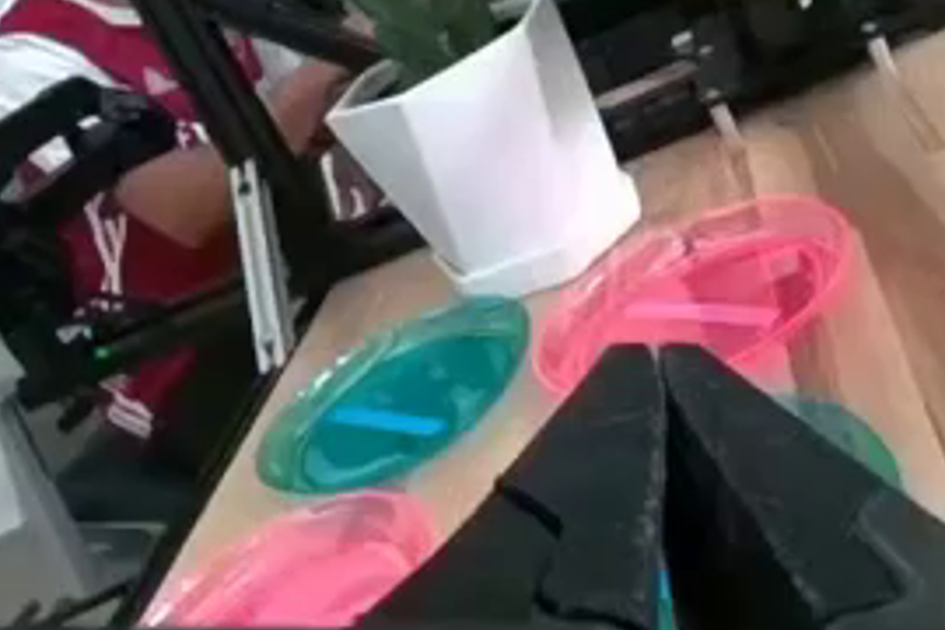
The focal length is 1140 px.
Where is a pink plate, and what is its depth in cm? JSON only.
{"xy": [722, 281], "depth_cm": 55.9}
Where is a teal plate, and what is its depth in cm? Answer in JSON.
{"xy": [404, 397], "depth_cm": 60.0}
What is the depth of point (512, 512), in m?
0.070
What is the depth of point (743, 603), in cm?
7.3
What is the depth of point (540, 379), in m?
0.542
